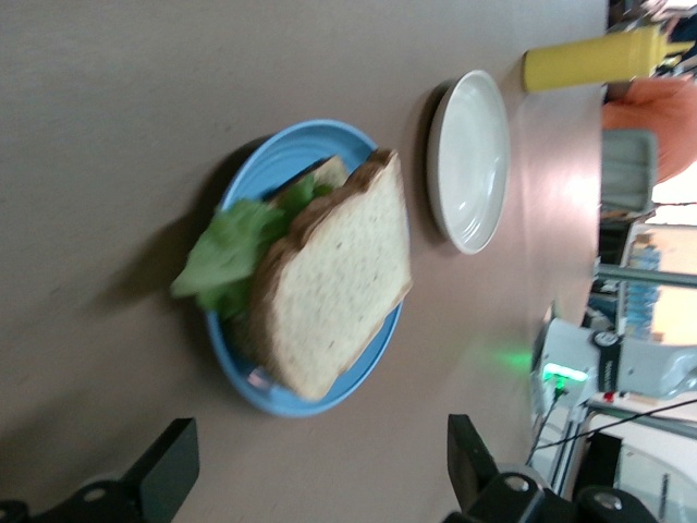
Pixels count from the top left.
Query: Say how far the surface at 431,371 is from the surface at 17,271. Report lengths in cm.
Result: Roughly 41.6 centimeters.
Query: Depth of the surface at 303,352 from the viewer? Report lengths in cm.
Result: Roughly 22.7 centimeters.
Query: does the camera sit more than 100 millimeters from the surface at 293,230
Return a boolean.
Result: True
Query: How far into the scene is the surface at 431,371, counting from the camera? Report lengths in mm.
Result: Roughly 496 millimeters.
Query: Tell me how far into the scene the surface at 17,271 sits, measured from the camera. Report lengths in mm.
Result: Roughly 173 millimeters.
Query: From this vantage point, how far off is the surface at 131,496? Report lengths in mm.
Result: Roughly 109 millimeters.
